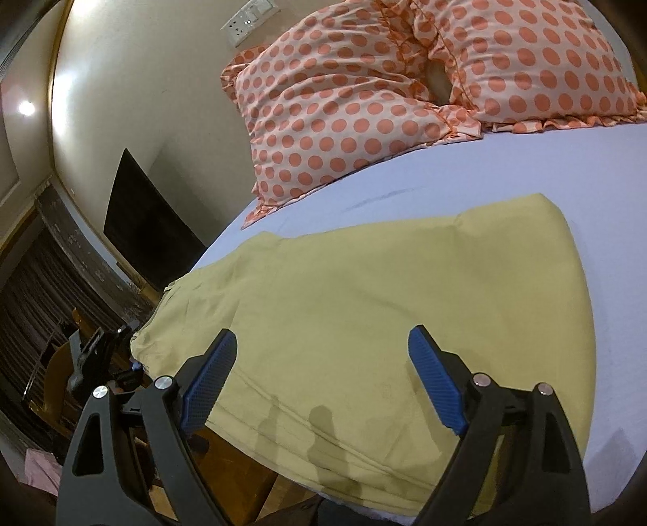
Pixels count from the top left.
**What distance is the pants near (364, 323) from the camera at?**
Approximately 17.5 centimeters.

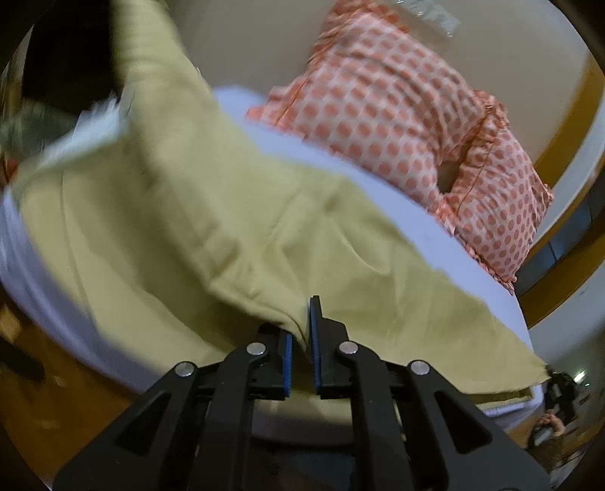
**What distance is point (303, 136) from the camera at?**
Approximately 40.6 centimeters.

